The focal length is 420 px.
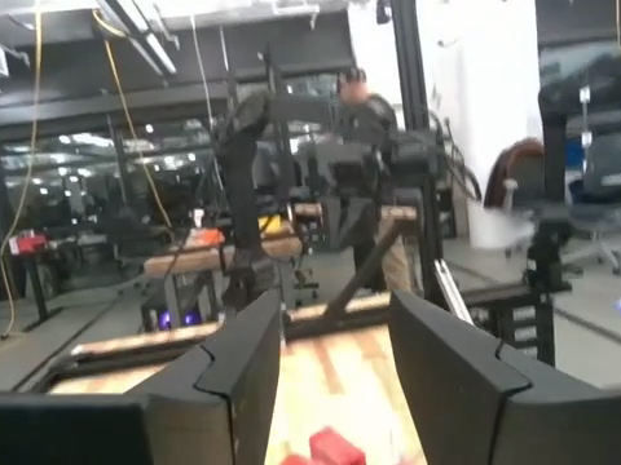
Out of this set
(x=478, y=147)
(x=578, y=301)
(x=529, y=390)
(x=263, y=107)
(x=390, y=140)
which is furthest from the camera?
(x=478, y=147)

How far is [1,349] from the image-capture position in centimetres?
346.7

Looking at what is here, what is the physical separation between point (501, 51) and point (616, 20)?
1.561 m

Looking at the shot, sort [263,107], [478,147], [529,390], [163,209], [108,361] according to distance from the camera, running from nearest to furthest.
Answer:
[529,390] < [263,107] < [108,361] < [478,147] < [163,209]

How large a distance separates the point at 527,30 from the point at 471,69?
2.193 ft

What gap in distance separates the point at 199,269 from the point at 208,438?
2215 millimetres

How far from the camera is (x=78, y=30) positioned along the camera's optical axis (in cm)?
448.7

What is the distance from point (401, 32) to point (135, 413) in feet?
2.874

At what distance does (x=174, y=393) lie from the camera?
57 mm

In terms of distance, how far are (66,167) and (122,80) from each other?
3.749 feet

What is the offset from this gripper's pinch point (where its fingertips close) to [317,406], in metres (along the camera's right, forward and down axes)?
(0.002, 0.468, 0.221)

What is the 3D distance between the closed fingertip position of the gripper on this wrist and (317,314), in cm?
79.7

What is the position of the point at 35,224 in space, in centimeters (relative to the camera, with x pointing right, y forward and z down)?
(-301.3, 449.2, -9.2)

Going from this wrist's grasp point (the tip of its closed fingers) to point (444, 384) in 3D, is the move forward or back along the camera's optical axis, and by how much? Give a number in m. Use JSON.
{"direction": "back", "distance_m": 0.034}

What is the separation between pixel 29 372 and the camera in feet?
9.384

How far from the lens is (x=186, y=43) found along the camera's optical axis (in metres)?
4.640

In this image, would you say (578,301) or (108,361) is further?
(578,301)

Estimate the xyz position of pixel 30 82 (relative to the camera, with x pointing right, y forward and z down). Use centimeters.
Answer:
(-306.3, 448.8, -164.8)

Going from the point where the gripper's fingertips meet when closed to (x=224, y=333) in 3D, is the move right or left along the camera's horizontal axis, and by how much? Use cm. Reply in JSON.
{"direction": "left", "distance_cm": 2.4}

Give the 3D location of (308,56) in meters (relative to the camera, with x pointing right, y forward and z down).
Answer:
(-0.022, 4.420, -1.858)

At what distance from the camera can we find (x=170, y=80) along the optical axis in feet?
15.303

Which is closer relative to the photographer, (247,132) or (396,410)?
(396,410)

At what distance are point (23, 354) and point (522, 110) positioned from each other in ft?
16.534

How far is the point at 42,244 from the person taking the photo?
4.412 metres

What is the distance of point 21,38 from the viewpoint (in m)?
4.379

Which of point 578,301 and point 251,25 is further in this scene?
point 251,25

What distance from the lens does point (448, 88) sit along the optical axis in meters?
4.438
